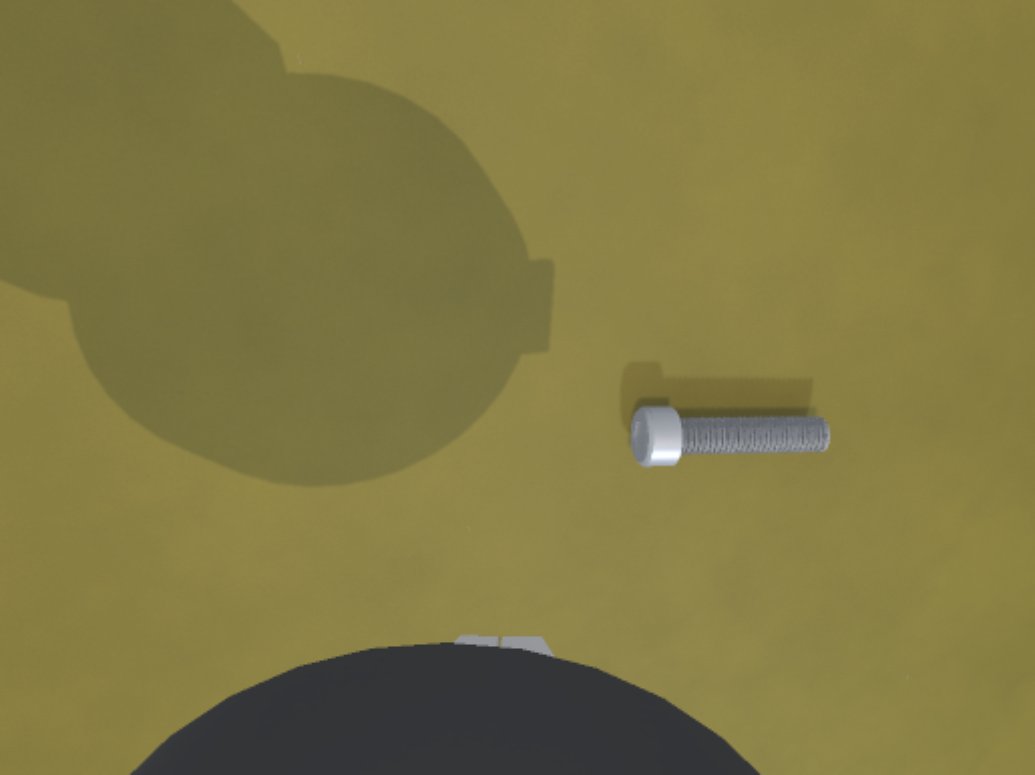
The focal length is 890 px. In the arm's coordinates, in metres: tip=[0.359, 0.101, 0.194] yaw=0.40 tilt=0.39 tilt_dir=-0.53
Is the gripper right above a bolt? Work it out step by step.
Bolt: pixel (720, 434)
Where the gripper would land: (435, 377)
Offset right in the picture ≈ 0.087 m
Offset up in the picture ≈ -0.024 m
Picture right, in the arm's axes = (cos(yaw), sin(yaw)) = (cos(0.40), sin(0.40)) = (0.921, 0.389)
Picture up, in the arm's axes = (-sin(yaw), cos(yaw)) = (-0.389, 0.921)
Move = offset right × picture right + offset up × picture up = 0.087 × (0.921, 0.389) + (-0.024) × (-0.389, 0.921) = (0.089, 0.012) m
New position = tip + move = (0.359, 0.101) + (0.089, 0.012) = (0.448, 0.113) m
Length of the move = √(0.089² + 0.012²) = 0.090 m
Lined up (within 0.02 m)? 0.090 ≥ 0.02, so no
